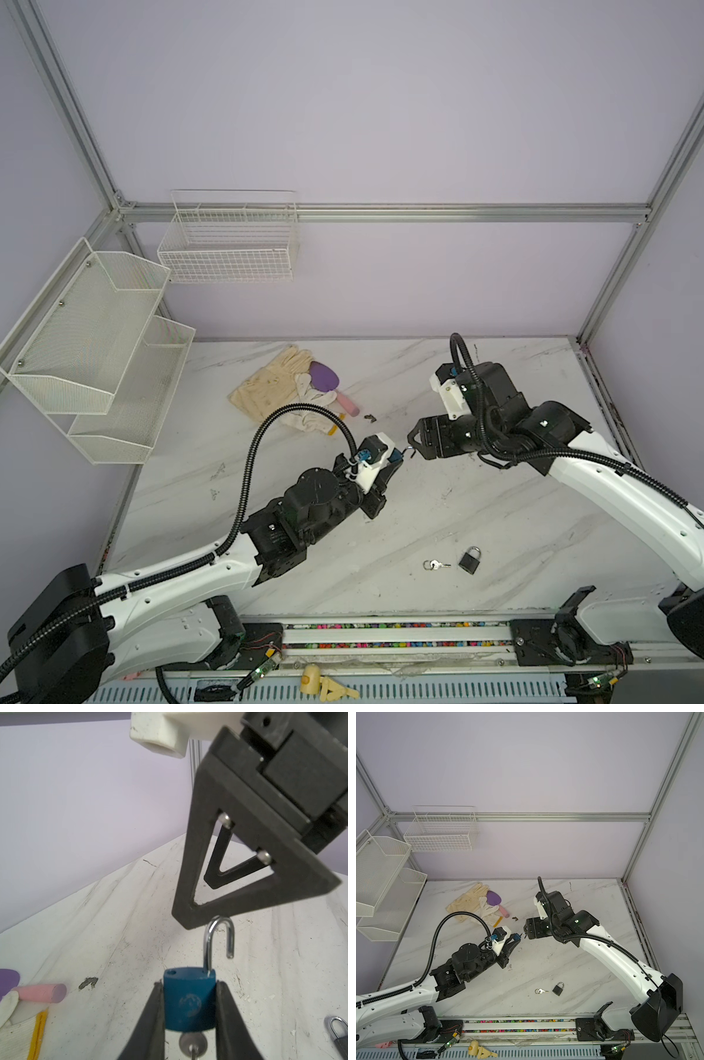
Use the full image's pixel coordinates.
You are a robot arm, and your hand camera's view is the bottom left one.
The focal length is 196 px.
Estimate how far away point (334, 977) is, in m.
0.32
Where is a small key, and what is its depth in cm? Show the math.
Pixel: (193, 1042)
Opposite edges: (179, 1046), (207, 1046)
Span in the image = 207 − 179 = 28 px
True span ≈ 1.3 cm
Depth = focal length × true span / span in the image = 196 × 1.3 / 28 = 9.1 cm
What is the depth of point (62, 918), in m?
0.47
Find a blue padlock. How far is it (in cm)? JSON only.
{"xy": [189, 1007], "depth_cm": 8.5}
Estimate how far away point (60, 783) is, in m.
0.46
